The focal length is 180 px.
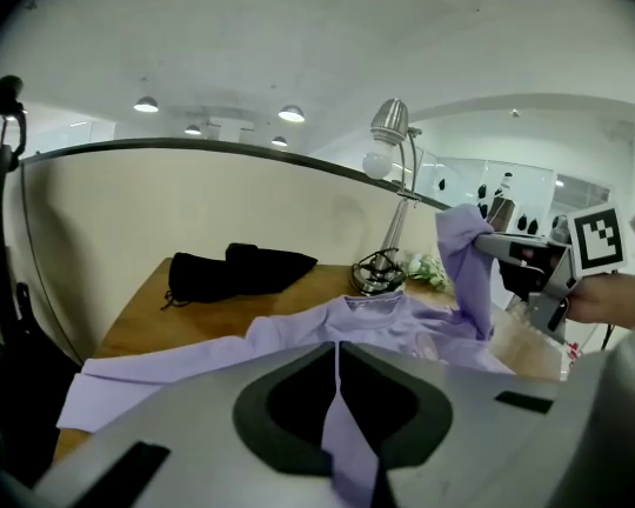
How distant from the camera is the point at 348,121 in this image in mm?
3001

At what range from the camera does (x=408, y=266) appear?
0.524 m

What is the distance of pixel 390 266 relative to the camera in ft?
1.360

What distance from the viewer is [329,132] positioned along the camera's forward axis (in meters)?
3.683

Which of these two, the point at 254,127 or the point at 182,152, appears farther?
the point at 254,127

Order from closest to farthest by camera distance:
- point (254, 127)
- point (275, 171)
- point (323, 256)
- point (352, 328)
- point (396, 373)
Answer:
point (396, 373) → point (352, 328) → point (275, 171) → point (323, 256) → point (254, 127)

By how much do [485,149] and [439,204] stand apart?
136.63 inches

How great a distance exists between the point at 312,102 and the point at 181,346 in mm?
4466

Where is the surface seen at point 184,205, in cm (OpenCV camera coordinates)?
(-30.4, -11.0, 34.9)

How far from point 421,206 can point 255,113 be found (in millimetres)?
4994

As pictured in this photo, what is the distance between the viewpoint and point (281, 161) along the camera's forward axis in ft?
1.254

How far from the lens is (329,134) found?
12.238 ft

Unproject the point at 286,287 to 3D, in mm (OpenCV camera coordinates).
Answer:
(-67, 72, 375)

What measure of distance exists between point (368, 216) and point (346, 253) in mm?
127

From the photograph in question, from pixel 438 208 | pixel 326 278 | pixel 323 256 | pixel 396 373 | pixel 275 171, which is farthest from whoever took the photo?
pixel 438 208

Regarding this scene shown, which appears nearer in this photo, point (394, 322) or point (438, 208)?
point (394, 322)

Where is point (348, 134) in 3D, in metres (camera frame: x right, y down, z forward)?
(0.614, -2.514, 3.274)

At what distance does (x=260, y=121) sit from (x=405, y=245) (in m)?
5.028

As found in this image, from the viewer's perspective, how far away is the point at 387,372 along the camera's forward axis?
0.065 metres

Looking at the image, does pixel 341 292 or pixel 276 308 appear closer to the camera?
pixel 276 308

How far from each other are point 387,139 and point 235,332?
36.6 cm

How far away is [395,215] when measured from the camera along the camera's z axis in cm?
38.6

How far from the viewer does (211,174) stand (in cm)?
34.6
